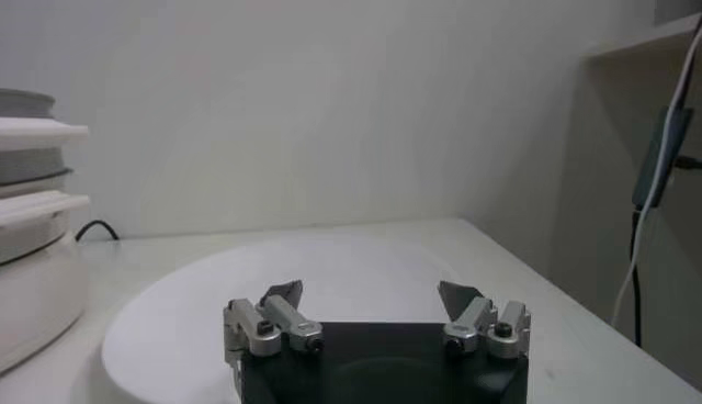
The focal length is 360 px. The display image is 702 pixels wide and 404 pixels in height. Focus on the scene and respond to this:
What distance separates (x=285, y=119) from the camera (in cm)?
60.6

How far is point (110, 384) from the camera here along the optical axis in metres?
0.269

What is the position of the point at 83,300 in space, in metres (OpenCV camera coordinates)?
(-0.280, 0.099, 0.367)

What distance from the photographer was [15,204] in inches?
10.56

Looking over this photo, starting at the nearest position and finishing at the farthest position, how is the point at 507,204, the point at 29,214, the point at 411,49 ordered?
the point at 29,214 → the point at 411,49 → the point at 507,204

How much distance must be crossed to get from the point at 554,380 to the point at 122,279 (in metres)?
0.491

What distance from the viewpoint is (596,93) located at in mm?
633

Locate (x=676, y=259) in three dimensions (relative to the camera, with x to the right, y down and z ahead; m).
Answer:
(0.631, 0.110, 0.700)

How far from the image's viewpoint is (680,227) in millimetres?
688

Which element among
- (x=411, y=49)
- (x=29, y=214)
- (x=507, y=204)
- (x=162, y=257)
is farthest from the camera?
(x=507, y=204)

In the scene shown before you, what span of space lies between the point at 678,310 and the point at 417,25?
76.4cm

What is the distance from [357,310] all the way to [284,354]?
0.224 metres

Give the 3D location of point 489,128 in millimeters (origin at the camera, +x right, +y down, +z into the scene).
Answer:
(239, -132, 635)

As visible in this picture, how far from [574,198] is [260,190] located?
1.911 feet

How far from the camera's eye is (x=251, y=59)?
582mm

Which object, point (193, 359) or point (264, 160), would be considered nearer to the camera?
point (193, 359)

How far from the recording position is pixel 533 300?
0.359m

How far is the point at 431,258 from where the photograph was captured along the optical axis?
1.512ft

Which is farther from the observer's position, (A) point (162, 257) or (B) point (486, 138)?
(B) point (486, 138)

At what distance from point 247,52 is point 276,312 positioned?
0.529 m

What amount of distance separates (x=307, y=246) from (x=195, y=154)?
0.269 meters

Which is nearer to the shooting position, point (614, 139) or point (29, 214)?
point (29, 214)

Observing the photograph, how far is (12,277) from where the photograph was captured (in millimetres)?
284
